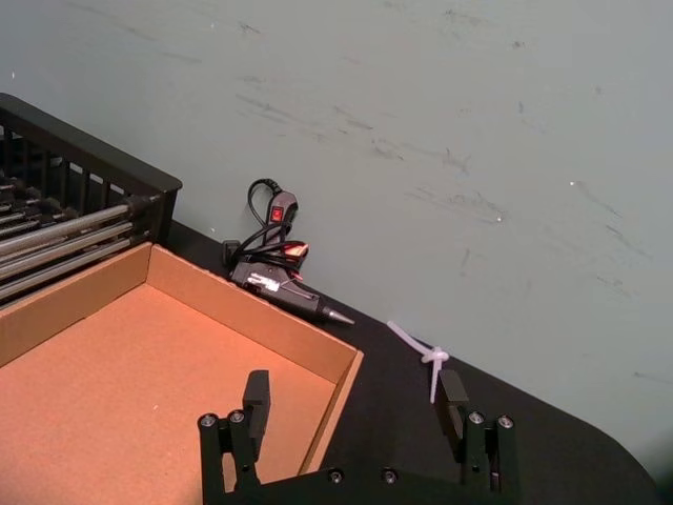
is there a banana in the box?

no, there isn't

What is the distance between the camera and the spot at (334,223) in millimeters? Return JSON.

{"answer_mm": 416}

Can you see whether the spot at (210,165) or the brown box seen at (159,368) is farther from the camera? Return JSON.

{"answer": "spot at (210,165)"}

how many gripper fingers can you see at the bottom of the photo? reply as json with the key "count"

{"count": 2}

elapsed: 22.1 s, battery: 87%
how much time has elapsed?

22.1 s have elapsed.

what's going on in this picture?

a black gripper is over a dark table with an open cardboard box, a corded tool with a metal tip and a white zip tie-like strip, all next to a scuffed grey wall.

The spot at (282,243) — depth in millimeters? Return JSON.

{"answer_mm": 393}

